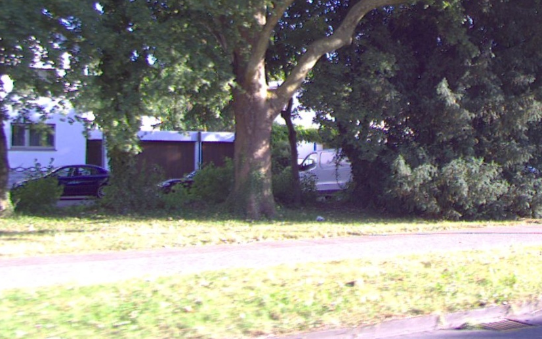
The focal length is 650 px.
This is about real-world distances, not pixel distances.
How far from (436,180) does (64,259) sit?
30.3 ft

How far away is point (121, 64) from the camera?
13.9 meters

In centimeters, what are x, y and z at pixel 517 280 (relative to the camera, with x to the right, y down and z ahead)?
(295, 127, 756)

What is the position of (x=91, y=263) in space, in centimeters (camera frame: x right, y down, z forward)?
(-246, 123, 920)

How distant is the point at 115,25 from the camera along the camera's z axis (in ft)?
48.5

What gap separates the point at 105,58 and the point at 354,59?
22.4ft

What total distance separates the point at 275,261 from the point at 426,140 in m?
9.71

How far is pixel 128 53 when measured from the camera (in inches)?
601

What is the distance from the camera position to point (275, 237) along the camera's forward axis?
40.2 ft

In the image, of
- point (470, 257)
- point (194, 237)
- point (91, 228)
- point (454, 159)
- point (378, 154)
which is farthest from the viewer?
point (378, 154)

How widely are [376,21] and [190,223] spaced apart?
870 cm

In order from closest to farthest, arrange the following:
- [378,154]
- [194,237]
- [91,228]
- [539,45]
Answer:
[194,237] < [91,228] < [378,154] < [539,45]

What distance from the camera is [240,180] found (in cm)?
1585

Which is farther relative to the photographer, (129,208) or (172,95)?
(129,208)

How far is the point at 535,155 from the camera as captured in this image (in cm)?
1714

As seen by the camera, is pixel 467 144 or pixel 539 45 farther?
pixel 539 45

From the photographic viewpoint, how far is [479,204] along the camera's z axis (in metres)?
16.3

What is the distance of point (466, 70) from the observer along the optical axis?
17294mm

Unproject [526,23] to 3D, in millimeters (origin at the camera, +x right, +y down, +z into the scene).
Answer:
(7574, -4135, 18451)

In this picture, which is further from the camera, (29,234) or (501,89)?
(501,89)

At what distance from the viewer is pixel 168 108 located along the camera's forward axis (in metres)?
13.8

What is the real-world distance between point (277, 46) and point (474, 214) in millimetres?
7603

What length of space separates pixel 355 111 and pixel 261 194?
10.4 ft
